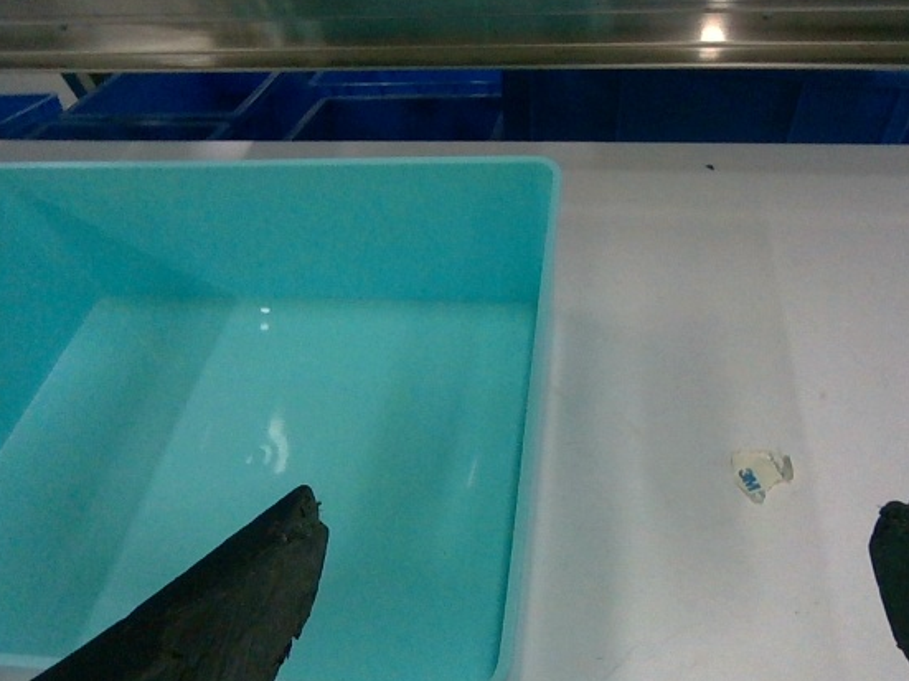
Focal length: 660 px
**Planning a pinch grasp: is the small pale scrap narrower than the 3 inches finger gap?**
yes

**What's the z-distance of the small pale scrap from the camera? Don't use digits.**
thirteen inches

